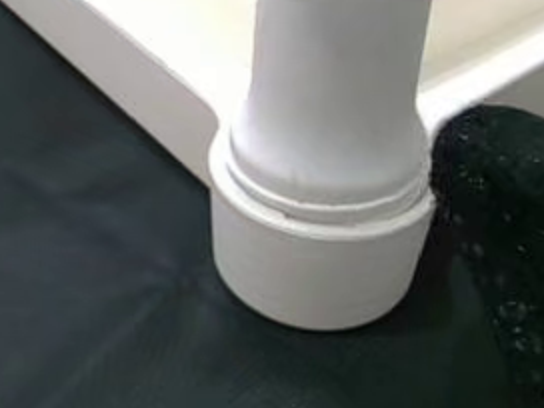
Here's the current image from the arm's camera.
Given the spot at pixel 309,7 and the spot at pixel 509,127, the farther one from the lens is the spot at pixel 309,7.
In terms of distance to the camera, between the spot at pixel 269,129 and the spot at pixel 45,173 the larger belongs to the spot at pixel 45,173.
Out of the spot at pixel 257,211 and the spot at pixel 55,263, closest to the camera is the spot at pixel 257,211.
